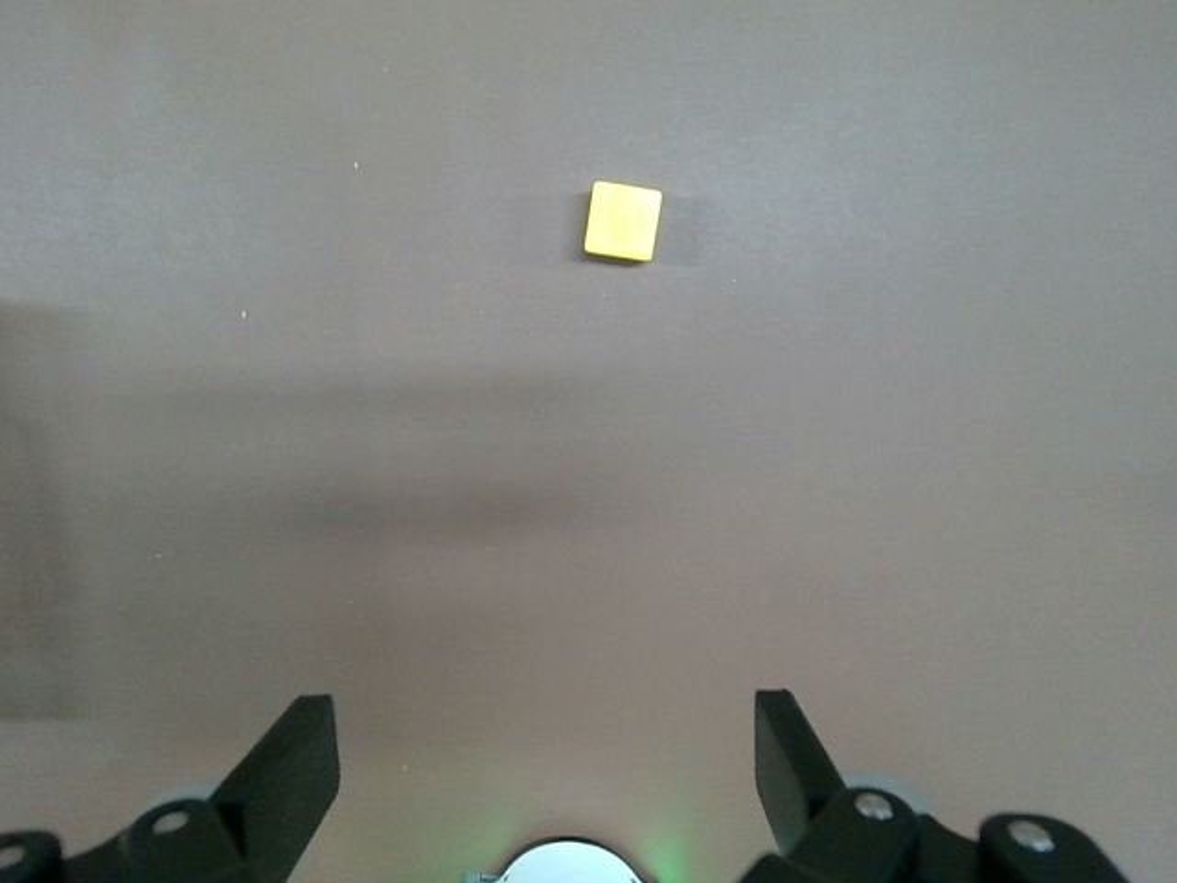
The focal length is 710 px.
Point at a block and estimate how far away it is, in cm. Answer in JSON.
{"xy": [624, 221], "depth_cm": 51.8}
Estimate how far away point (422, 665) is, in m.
0.658
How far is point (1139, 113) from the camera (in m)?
0.529
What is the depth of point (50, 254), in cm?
57.8
